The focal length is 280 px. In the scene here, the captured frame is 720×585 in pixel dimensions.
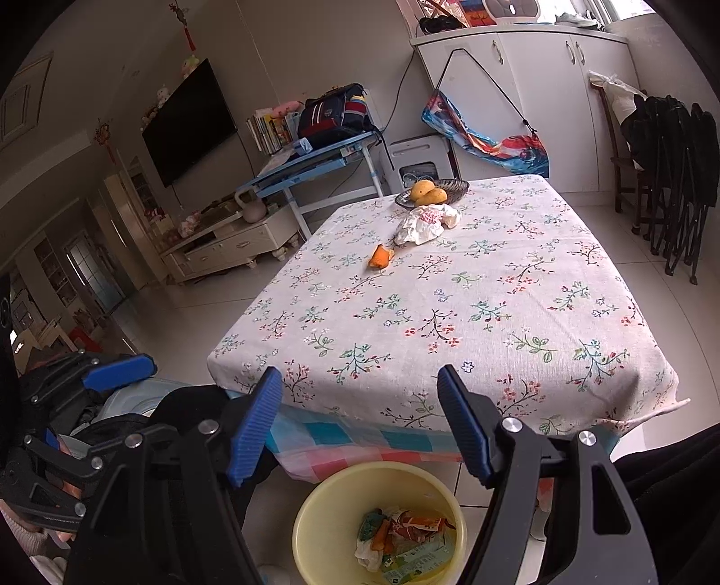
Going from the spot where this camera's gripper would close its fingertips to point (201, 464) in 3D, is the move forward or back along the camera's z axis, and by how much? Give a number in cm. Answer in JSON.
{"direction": "back", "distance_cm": 7.4}

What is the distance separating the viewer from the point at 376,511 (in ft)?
1.288

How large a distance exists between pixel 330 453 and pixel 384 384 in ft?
0.721

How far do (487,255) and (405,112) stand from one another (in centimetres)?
140.5

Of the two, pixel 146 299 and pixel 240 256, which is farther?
pixel 146 299

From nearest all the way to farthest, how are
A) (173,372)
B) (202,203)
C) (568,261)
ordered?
(568,261), (173,372), (202,203)

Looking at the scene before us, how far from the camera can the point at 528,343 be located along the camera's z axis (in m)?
0.182

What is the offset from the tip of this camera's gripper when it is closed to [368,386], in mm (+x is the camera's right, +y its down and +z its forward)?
(6, 32, 91)

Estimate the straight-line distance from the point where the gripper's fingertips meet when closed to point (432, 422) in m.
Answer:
0.118

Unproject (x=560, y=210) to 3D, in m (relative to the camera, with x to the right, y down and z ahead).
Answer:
(0.297, -0.136, 0.315)

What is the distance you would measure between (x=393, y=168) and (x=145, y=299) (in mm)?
3584

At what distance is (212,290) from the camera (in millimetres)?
1925

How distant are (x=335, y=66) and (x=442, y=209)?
148.4cm

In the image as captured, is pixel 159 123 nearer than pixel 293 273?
No

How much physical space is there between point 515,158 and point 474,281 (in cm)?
114.2

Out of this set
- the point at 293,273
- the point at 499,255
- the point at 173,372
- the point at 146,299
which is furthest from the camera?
the point at 146,299

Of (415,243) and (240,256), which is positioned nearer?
(415,243)

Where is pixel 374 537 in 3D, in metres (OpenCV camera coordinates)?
(0.026, 0.420, 0.361)

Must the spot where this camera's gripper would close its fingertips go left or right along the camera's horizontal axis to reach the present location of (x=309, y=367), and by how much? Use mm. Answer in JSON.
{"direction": "left", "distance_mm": 48}

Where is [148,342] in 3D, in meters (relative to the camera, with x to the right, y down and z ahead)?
(-1.719, 0.327, 1.754)

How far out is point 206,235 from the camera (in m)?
2.021

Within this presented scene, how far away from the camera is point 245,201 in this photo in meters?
1.615

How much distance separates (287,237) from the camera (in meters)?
1.771

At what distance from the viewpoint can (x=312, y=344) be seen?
27.9 cm

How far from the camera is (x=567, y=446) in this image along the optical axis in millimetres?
61

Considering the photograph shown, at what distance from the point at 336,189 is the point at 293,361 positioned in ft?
5.338

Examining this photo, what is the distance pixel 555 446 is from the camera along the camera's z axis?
0.065 m
